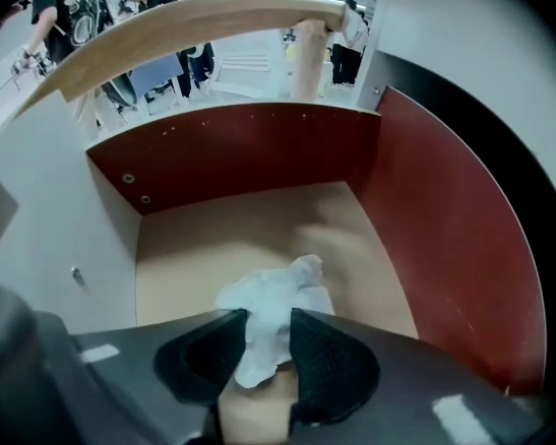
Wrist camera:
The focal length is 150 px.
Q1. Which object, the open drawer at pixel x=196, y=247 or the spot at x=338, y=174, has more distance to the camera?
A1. the spot at x=338, y=174

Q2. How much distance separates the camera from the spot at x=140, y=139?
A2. 8.3 centimeters

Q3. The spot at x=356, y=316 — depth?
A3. 11.3 centimeters

